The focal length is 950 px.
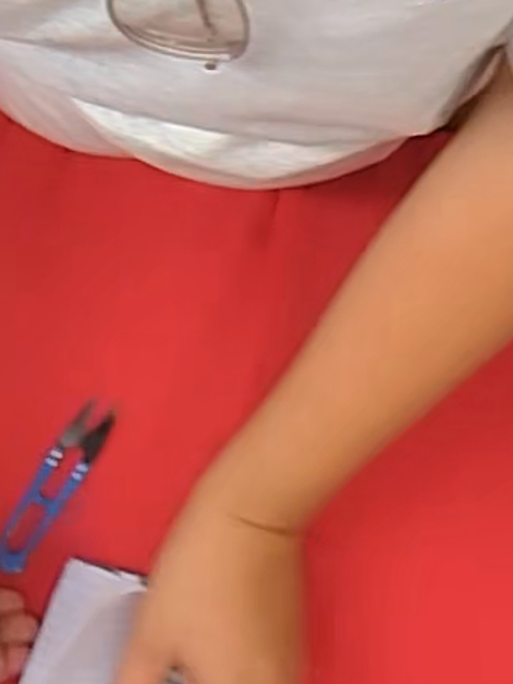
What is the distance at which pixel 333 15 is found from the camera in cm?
28.8

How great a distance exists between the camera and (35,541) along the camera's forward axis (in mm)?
520

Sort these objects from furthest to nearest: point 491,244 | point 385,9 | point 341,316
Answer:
point 341,316 > point 491,244 > point 385,9

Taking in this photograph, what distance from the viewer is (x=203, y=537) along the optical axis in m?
0.45

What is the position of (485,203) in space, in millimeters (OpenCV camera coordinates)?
(89, -54, 368)

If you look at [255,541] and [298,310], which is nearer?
[255,541]

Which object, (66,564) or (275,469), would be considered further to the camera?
(66,564)

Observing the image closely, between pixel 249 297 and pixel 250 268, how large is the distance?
1.8cm

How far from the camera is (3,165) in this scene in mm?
561

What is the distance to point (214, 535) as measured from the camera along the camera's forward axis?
446 millimetres

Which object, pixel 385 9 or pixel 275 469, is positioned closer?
pixel 385 9

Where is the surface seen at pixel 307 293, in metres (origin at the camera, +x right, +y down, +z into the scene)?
(0.029, -0.029, 0.548)

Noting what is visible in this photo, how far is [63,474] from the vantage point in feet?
1.74

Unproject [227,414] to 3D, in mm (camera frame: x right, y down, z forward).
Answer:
(-17, 40, 537)

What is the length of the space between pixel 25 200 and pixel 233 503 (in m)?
0.23

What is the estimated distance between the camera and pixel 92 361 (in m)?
0.55

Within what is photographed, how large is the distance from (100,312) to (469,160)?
0.843 feet

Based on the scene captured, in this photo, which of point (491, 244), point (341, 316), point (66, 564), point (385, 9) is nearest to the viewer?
point (385, 9)

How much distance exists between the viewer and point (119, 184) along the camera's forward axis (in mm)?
571

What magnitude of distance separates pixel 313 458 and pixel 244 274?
16.6 centimetres

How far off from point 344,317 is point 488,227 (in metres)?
0.08

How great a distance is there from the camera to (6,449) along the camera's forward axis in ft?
1.74

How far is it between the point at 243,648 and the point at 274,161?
220 millimetres
